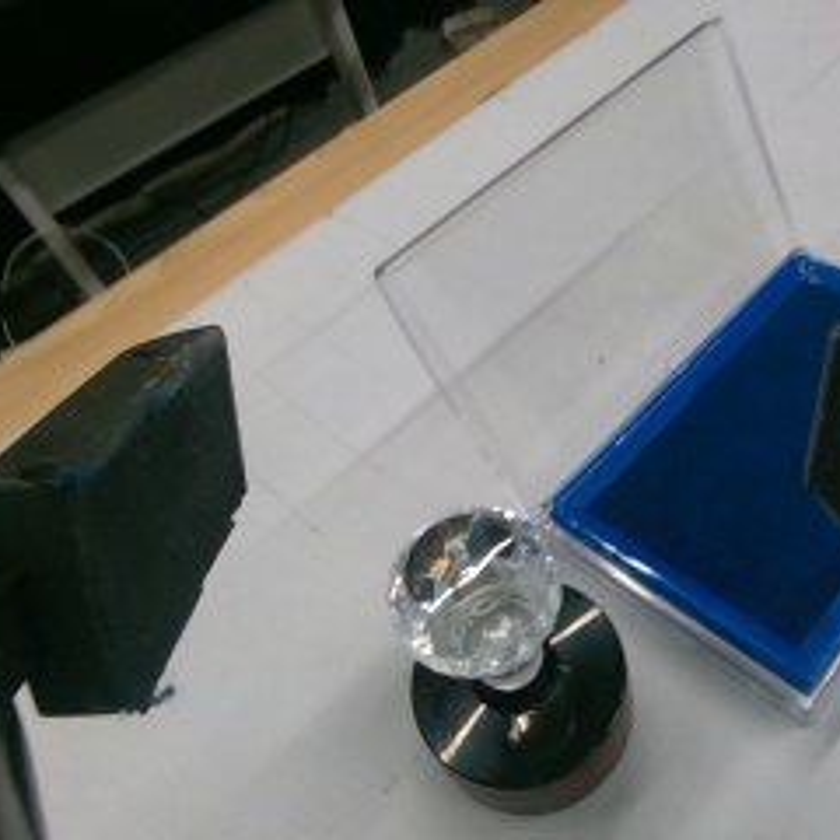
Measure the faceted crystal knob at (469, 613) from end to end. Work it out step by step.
Actual size ~ 3.2 cm
Edges: (455, 673), (495, 510)
Size in pixels = sqrt((495 - 455)**2 + (673 - 510)**2) = 168 px
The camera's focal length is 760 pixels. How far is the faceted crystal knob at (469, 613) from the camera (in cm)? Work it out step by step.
Depth = focal length * actual size / size in pixels = 760 * 3.2 / 168 = 14.5 cm
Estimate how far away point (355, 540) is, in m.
0.247
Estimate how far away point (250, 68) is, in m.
1.594
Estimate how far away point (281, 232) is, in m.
0.415
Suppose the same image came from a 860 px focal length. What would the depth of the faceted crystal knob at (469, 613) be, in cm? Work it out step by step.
Depth = focal length * actual size / size in pixels = 860 * 3.2 / 168 = 16.4 cm
